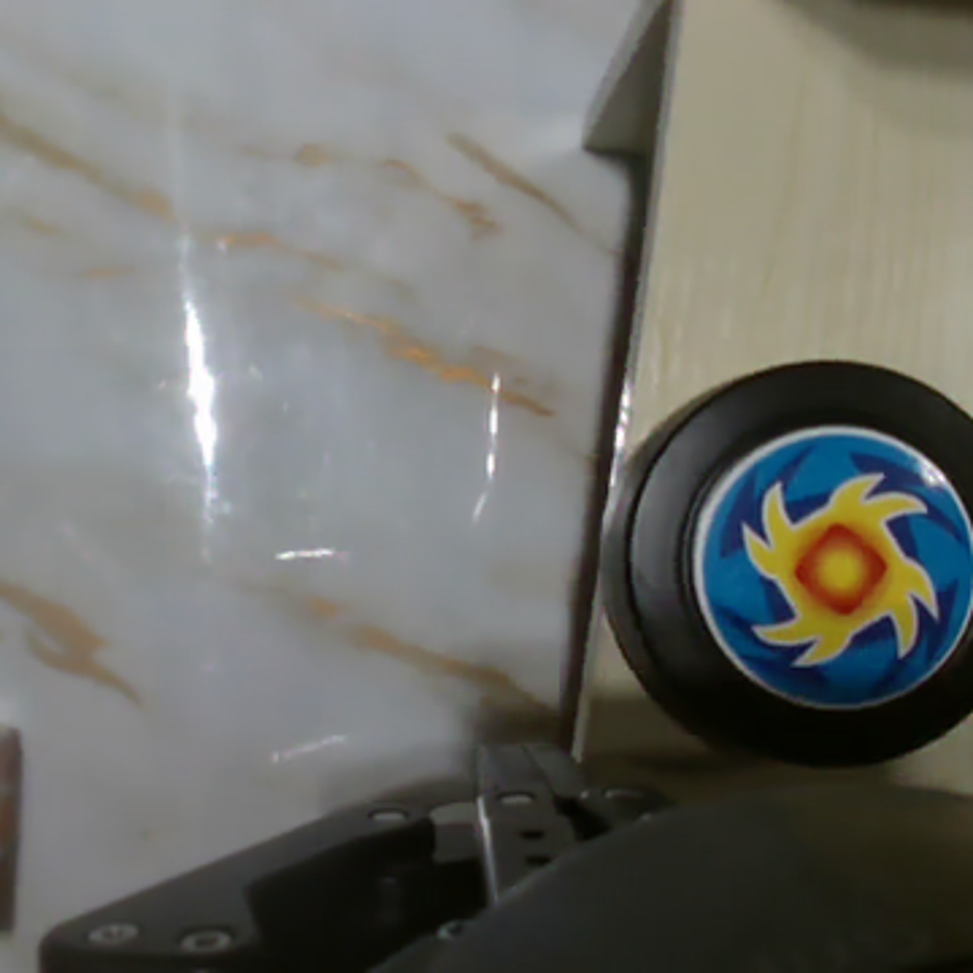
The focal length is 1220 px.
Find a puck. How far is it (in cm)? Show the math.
Pixel: (820, 544)
Opposite edges: (817, 363), (817, 766)
Size in the image = 766 - 363 = 403 px
Physical size ~ 7.3 cm
Depth = focal length * physical size / size in the image = 1220 * 7.3 / 403 = 22.1 cm
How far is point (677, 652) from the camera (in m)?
0.224
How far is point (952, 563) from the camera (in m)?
0.219
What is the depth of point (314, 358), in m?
0.386
